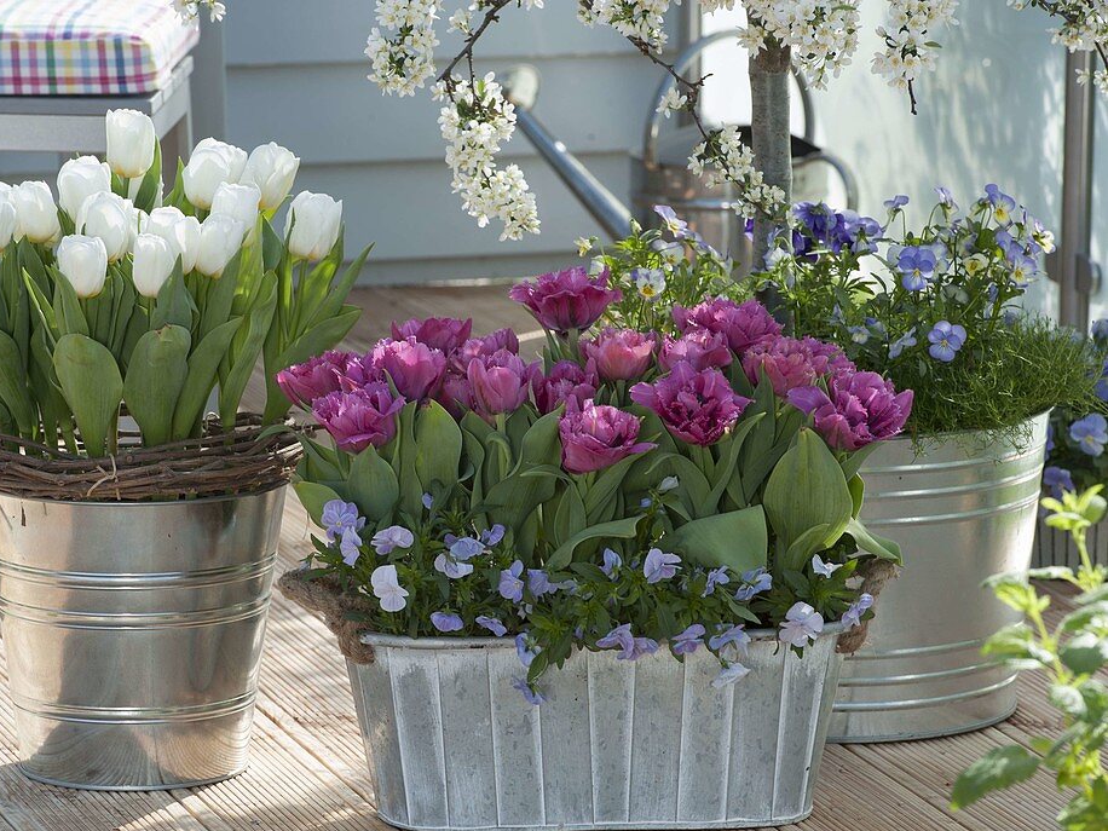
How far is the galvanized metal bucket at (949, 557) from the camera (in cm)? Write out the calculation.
Endpoints: (951, 433), (916, 741)
True size ≈ 25.2 cm
Apparent size = √((951 − 916)² + (741 − 433)²) = 310 px
Focal length ≈ 4190 px
Depth = focal length × true size / apparent size = 4190 × 25.2 / 310 = 340.6 cm
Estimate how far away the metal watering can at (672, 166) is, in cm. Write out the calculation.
Endpoints: (502, 78), (858, 206)
True size ≈ 40.9 cm
Apparent size = √((858 − 502)² + (206 − 78)²) = 378 px
Depth = focal length × true size / apparent size = 4190 × 40.9 / 378 = 453.4 cm
